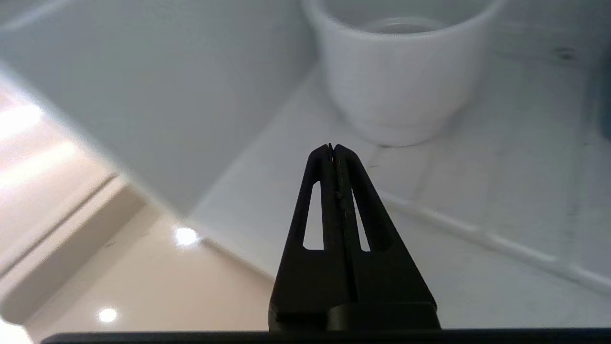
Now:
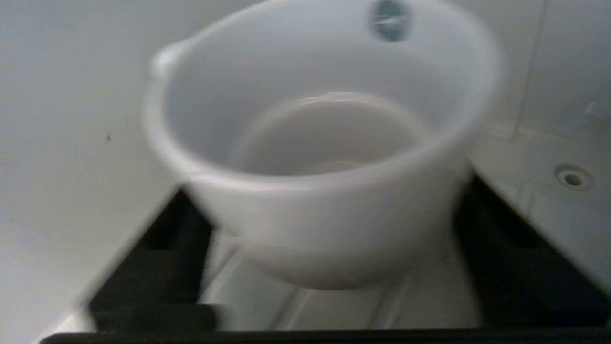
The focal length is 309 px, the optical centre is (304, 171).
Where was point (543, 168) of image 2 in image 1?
[548, 51]
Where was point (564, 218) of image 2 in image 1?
[561, 78]
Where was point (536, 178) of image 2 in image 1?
[543, 58]
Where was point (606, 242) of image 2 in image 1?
[585, 87]
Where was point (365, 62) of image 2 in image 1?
out of view
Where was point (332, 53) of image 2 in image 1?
out of view
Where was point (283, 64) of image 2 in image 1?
out of view
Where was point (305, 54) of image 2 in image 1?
out of view
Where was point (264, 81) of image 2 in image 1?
out of view
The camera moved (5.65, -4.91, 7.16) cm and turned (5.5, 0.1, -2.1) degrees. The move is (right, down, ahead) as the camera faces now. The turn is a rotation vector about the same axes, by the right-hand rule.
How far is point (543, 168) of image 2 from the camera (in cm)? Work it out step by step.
Same point in image 1: (548, 51)
Lens distortion: small
With the camera's turn undone = (548, 51) rotated by (-5.5, -0.1, 2.1) degrees = (543, 93)
Shift in y = 93 - 168 = -75 px
Pixels from centre = 93 - 171 = -78 px
Depth = (focal length · move down - pixels from centre · move ahead) / shift = (309 · (-4.91) - (-78) · 7.16) / (-75) = (-1517.19 - (-558.48)) / (-75) = -958.71 / (-75) = 12.8 cm
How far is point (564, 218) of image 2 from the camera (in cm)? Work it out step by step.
Same point in image 1: (561, 78)
Lens distortion: too large to triangulate
Estimated depth ≈ 11.3 cm
